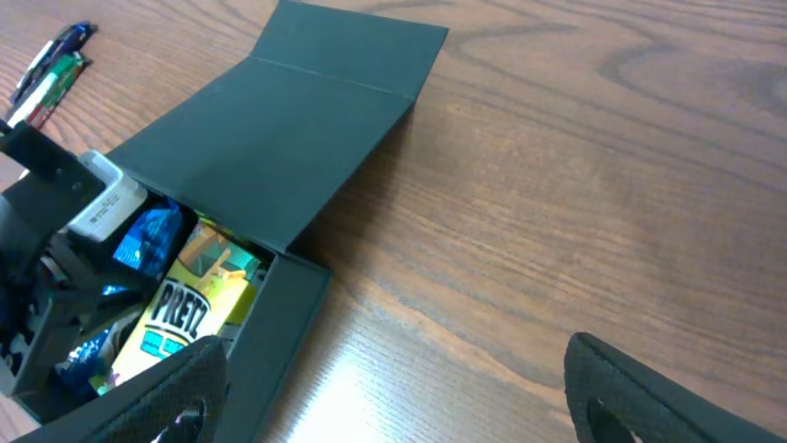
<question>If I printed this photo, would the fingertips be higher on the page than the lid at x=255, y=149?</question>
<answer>No.</answer>
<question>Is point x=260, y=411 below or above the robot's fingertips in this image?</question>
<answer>Below.</answer>
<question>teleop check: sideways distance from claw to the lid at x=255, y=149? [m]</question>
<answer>Left 0.11 metres.</answer>
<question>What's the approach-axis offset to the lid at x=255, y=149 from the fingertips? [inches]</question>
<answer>10 inches.</answer>
